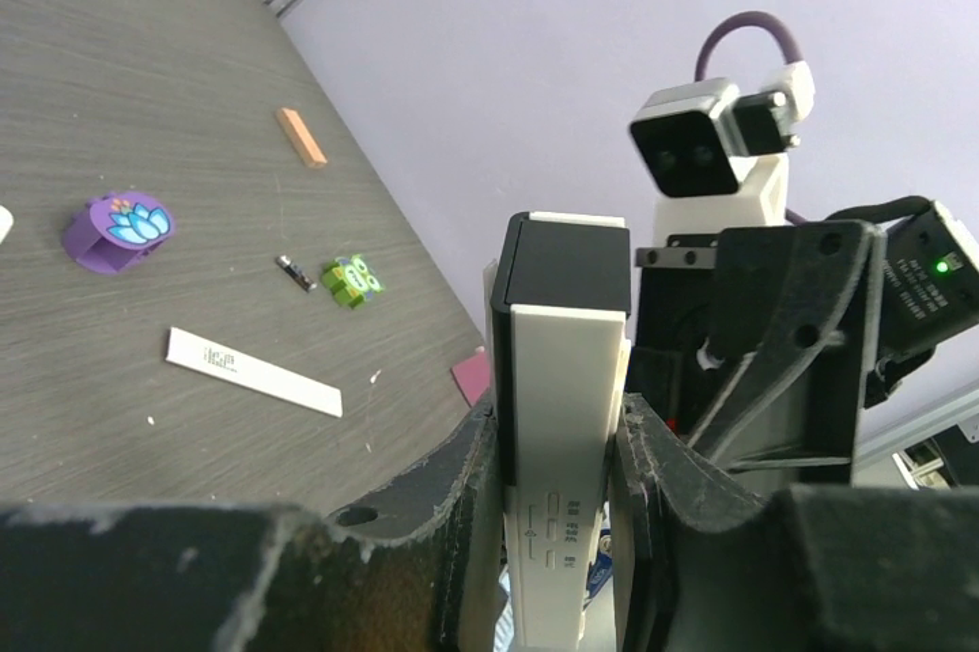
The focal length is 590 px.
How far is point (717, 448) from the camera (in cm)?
16.5
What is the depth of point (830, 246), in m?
0.191
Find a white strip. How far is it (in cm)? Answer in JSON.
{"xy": [197, 353], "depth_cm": 42.4}
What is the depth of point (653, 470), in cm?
9.1
